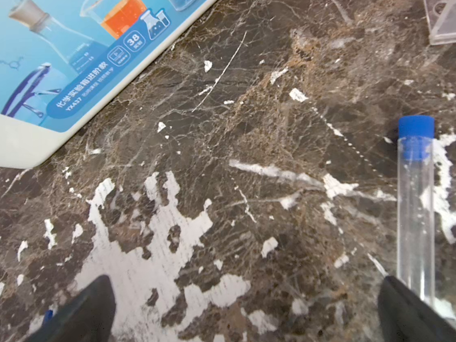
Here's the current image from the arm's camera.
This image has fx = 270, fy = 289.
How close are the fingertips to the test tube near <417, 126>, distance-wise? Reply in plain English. Measured at the fingertips, my distance to the test tube near <417, 126> is 4.4 in.
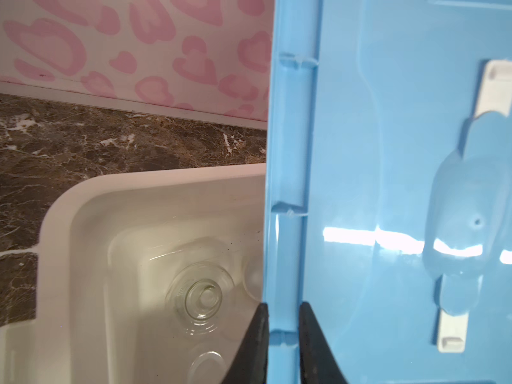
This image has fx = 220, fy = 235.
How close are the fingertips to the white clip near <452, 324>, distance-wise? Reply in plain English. Measured at the fingertips, my distance to the white clip near <452, 324> is 4.2 in.
